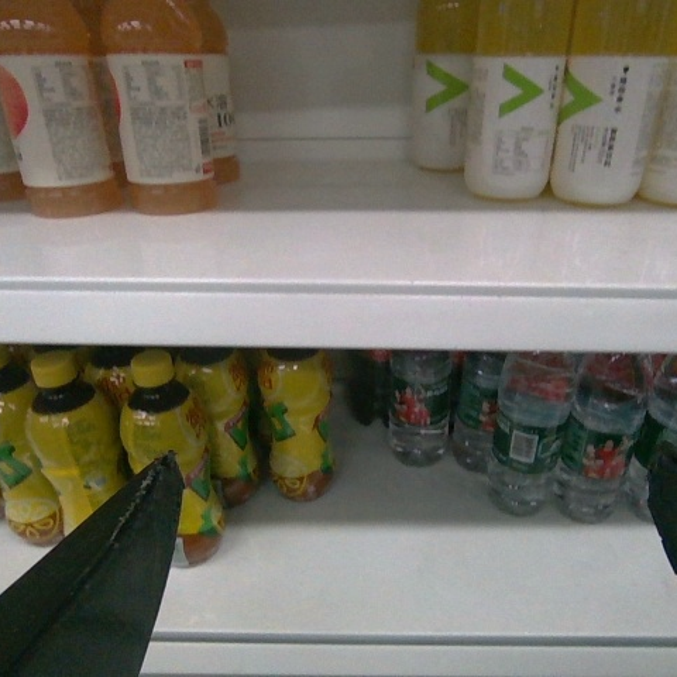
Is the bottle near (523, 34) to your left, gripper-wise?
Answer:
no
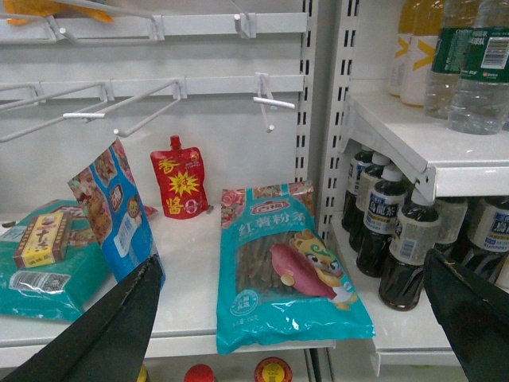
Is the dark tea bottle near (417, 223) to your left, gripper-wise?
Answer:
no
